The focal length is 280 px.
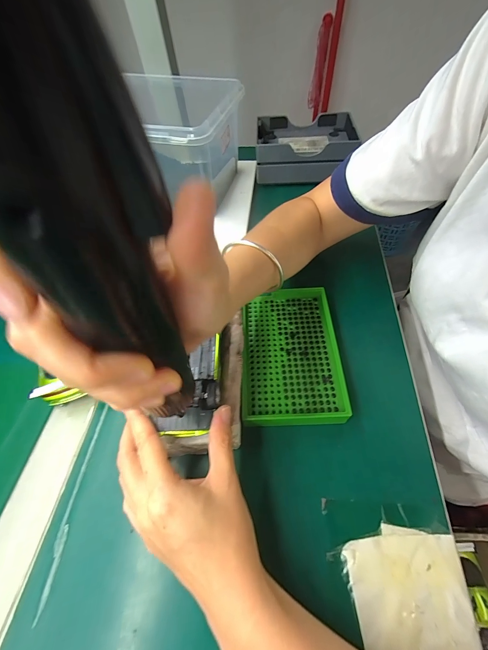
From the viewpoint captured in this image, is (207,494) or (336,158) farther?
(336,158)

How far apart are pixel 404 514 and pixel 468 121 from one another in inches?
10.94

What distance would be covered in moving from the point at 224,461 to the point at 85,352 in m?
0.14

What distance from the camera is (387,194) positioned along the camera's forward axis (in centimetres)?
22.6

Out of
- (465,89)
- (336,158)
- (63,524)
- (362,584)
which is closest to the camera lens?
(465,89)

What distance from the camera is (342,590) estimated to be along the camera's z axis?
7.32 inches

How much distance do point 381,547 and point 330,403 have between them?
0.10 m

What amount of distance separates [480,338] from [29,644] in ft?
1.22

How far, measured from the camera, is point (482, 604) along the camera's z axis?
0.32m

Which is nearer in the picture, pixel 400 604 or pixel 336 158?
pixel 400 604

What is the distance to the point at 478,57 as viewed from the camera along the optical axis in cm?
15.6

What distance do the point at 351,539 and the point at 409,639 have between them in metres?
0.06

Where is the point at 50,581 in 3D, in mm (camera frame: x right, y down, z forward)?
(-135, 180, 205)

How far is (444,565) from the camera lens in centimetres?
19.0

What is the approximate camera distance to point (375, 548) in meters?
0.20

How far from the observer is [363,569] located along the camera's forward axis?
0.19 m

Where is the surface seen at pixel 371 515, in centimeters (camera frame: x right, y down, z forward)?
(9.6, 14.2, 20.9)

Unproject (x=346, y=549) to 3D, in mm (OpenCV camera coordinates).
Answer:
(73, 159, 200)

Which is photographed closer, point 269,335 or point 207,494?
point 207,494

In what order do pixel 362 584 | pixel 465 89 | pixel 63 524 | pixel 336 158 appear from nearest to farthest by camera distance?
pixel 465 89 < pixel 362 584 < pixel 63 524 < pixel 336 158

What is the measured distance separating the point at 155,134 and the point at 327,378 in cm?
31.9

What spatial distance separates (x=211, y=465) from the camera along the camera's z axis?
19.5 centimetres

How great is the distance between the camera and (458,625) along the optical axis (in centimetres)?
17.4
